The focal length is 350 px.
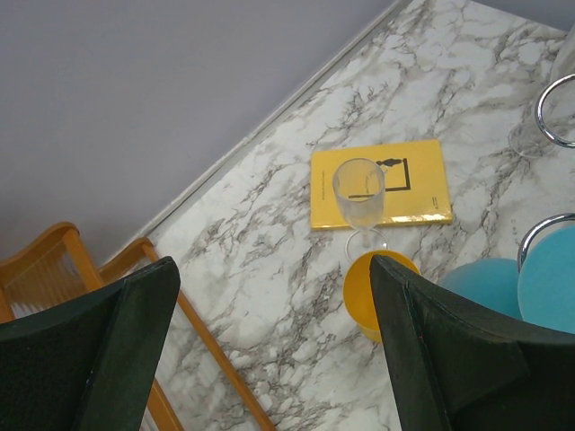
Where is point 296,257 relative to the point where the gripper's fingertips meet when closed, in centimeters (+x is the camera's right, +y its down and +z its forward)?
(1.7, 4.1, 42.2)

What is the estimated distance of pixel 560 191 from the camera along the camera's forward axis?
0.515 metres

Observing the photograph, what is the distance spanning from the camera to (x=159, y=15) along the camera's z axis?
0.466 metres

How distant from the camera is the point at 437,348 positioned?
84 millimetres

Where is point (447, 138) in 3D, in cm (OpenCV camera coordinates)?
(26.7, -13.9, 59.5)

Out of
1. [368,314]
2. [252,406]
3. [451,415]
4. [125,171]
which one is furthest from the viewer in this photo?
[125,171]

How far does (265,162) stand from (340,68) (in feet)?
0.851

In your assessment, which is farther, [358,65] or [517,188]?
[358,65]

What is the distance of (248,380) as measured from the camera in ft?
1.670

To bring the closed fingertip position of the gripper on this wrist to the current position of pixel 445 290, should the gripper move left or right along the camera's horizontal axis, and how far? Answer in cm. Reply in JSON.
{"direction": "right", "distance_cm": 5.2}

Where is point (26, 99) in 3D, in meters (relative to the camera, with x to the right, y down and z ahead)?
(-0.318, -0.146, 0.419)

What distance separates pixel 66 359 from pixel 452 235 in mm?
538

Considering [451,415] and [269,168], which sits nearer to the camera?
[451,415]

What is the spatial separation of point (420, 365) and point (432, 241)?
470 millimetres

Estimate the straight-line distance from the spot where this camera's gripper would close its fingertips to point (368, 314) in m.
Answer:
0.235

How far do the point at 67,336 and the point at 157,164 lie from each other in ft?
1.883

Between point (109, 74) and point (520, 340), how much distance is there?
0.541 metres

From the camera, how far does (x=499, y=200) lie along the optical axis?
53.1 centimetres

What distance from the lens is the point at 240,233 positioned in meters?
0.615

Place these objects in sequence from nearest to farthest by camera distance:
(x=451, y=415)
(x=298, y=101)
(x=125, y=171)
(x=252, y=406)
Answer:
(x=451, y=415) < (x=252, y=406) < (x=125, y=171) < (x=298, y=101)

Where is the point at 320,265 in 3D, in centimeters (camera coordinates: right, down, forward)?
(4.6, 7.1, 55.6)

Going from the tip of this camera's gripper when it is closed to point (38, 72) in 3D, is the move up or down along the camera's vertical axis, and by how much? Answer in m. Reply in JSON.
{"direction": "up", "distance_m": 0.193}

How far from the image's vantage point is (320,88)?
0.710 meters

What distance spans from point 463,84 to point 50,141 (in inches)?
26.37

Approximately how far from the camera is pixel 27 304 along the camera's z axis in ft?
1.683

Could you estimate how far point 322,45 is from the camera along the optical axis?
70.4cm

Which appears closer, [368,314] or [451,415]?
[451,415]
